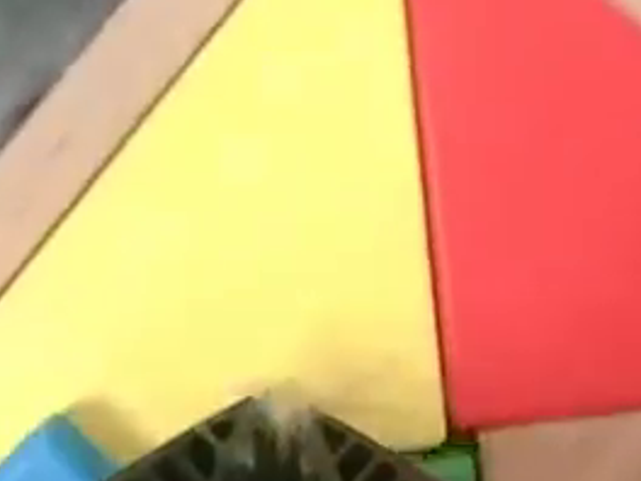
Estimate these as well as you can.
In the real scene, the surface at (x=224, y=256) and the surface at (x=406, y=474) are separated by 3.3 cm, point to point.
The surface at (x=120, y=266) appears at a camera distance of 12.5 cm.
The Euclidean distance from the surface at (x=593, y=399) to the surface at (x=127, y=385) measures 5.4 cm.
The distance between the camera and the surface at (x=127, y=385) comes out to 12.6 cm.
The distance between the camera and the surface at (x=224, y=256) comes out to 12.5 cm.
